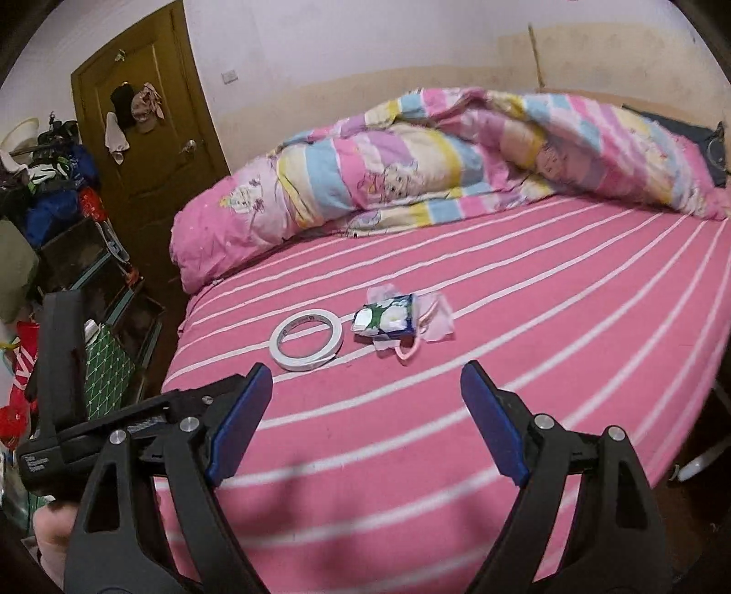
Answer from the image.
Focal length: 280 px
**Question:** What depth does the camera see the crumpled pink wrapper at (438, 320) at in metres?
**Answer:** 0.336 meters

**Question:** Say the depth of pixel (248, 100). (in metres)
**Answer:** 1.242 meters

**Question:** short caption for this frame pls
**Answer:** Gripper over a pink striped bed

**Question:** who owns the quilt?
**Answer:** Can't tell from the photo who owns it.

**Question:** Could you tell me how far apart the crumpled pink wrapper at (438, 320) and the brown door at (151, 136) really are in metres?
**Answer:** 1.811 meters

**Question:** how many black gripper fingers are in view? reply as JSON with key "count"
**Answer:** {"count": 2}

